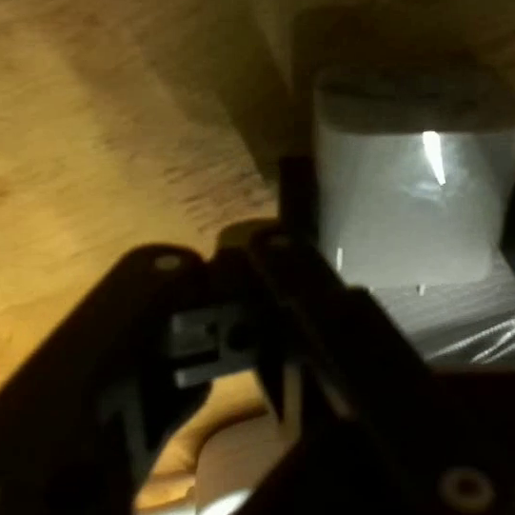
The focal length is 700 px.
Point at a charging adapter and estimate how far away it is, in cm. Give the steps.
Location: (415, 213)
Edges: (421, 68), (421, 285)
Apparent size = 285 - 68 = 217 px
Actual size: about 4.8 cm
Depth = focal length * actual size / apparent size = 700 * 4.8 / 217 = 15.5 cm
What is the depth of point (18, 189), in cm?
17.3
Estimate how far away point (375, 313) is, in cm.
9.7
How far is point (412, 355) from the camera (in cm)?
8.9
